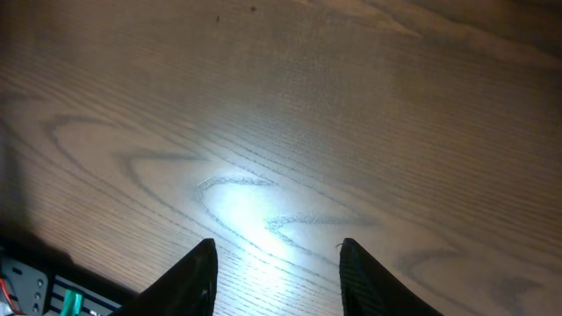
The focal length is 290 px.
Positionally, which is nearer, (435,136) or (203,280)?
(203,280)

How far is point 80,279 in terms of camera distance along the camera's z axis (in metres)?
0.363

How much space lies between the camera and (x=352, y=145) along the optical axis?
0.284 metres

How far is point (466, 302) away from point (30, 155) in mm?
535

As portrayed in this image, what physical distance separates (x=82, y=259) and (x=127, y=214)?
10.0 centimetres

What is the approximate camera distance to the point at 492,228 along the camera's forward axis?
0.888ft

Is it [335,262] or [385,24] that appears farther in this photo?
[335,262]

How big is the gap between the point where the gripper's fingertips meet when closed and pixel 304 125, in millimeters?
208

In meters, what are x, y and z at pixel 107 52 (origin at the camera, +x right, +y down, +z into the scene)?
(-0.193, -0.118, 0.319)

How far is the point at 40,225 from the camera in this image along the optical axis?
0.376 metres

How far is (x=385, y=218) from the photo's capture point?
0.288 meters

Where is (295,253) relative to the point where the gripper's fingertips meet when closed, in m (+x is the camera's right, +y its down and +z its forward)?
(0.019, 0.071, 0.218)

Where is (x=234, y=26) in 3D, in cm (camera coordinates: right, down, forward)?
(-4.4, -13.2, 28.8)

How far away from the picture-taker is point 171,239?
0.340 meters

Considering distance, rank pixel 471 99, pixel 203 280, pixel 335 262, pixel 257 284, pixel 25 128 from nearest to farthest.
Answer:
1. pixel 203 280
2. pixel 471 99
3. pixel 335 262
4. pixel 257 284
5. pixel 25 128

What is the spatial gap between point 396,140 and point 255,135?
14.1cm

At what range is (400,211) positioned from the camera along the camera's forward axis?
0.285 meters

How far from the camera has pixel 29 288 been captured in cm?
35.3

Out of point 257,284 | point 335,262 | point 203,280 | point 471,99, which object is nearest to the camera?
point 203,280

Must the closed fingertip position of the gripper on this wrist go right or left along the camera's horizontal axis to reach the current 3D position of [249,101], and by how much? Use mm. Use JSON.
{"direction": "left", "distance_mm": 29}

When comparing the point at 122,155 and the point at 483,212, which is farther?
the point at 122,155

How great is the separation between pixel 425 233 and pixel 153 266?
316 mm

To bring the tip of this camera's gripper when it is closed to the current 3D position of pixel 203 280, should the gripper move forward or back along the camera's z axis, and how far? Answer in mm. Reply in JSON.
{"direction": "back", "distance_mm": 17}

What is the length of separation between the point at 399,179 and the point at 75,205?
38.8cm

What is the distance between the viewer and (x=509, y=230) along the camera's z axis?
0.878 feet

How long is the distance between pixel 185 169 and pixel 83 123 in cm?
14.1

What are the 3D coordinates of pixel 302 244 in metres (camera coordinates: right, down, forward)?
(0.026, 0.095, 0.310)
